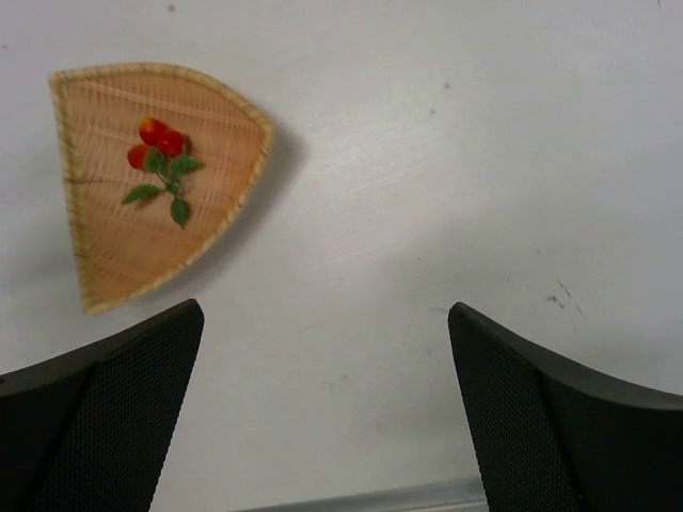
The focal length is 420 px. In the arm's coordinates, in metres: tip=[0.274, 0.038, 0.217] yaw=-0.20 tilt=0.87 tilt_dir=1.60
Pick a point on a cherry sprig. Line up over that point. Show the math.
Cherry sprig: pixel (164, 157)
Going straight down, the gripper lands at: (401, 271)
Error right in the picture ≈ -0.214 m
Error up in the picture ≈ 0.101 m
Picture right, in the arm's axes = (cos(yaw), sin(yaw)) = (cos(-0.20), sin(-0.20)) = (0.980, -0.199)
Picture up, in the arm's axes = (-sin(yaw), cos(yaw)) = (0.199, 0.980)
Move = error right × picture right + error up × picture up = -0.214 × (0.980, -0.199) + 0.101 × (0.199, 0.980) = (-0.190, 0.142) m
New position = tip + move = (0.274, 0.038) + (-0.190, 0.142) = (0.084, 0.180) m
Distance to move = √((-0.190)² + 0.142²) = 0.237 m
Lined up before the move (within 0.02 m)? 0.237 ≥ 0.02, so no
